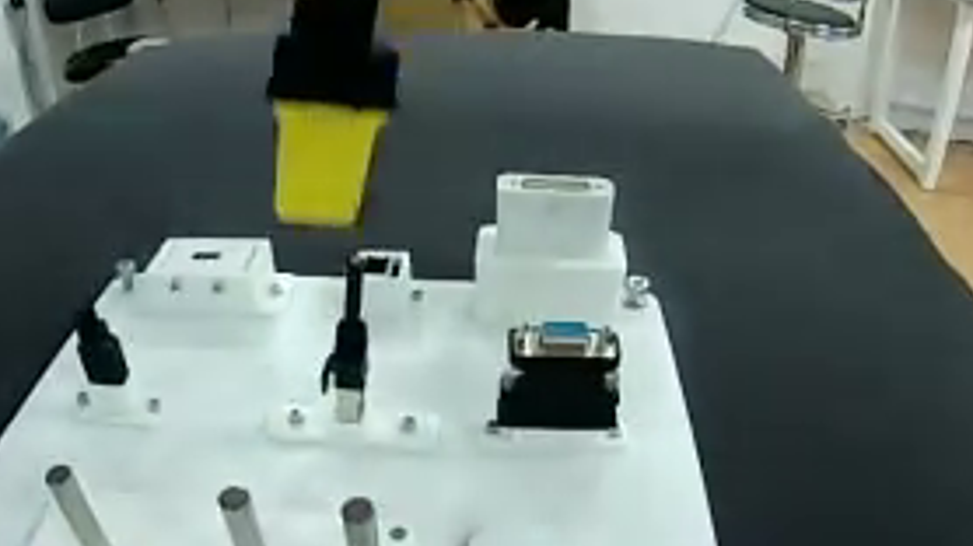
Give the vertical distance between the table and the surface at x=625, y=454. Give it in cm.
0.0 centimetres
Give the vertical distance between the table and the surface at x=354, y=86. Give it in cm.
13.4 centimetres
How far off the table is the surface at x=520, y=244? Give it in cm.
4.1 centimetres
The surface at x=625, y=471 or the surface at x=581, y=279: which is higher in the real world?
the surface at x=581, y=279
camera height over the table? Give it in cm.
18.1 centimetres
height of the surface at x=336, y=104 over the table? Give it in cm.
13.1 centimetres
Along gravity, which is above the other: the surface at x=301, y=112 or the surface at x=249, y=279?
the surface at x=301, y=112
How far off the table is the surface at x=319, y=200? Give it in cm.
10.4 centimetres
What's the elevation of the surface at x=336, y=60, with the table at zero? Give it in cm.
14.0 centimetres
